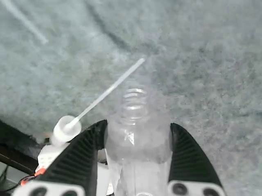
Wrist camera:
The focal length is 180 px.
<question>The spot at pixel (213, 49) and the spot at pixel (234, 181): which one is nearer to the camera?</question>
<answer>the spot at pixel (213, 49)</answer>
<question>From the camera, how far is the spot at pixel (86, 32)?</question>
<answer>13.9 centimeters</answer>
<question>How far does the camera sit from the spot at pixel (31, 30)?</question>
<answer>14.3 centimeters</answer>
